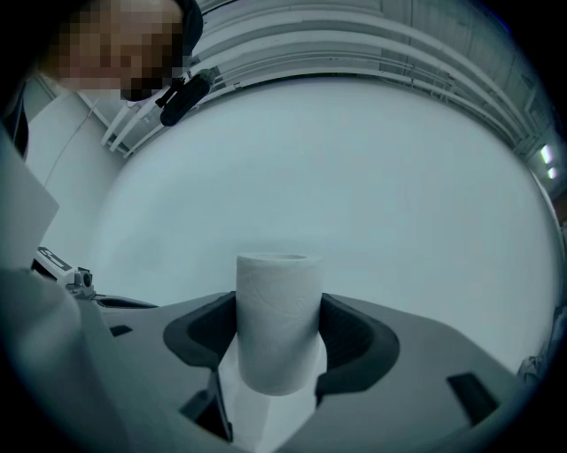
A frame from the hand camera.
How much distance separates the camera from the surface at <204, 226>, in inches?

10.9 in

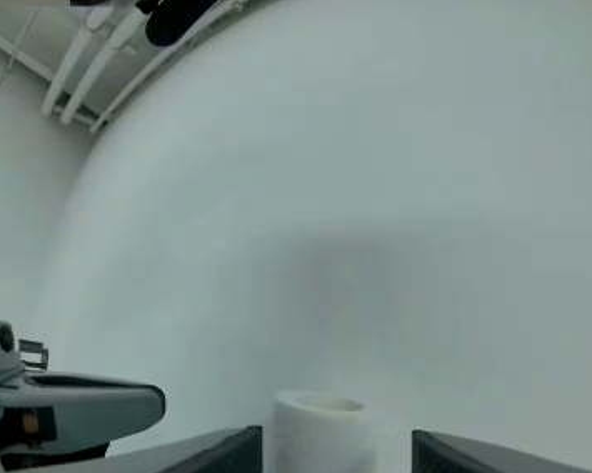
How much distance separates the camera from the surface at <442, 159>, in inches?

8.0 in

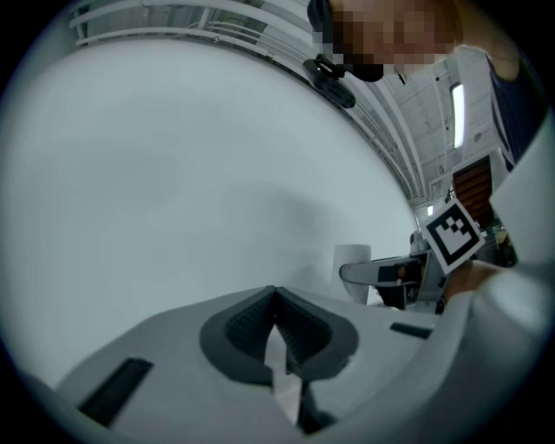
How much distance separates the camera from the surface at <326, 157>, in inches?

15.8 in

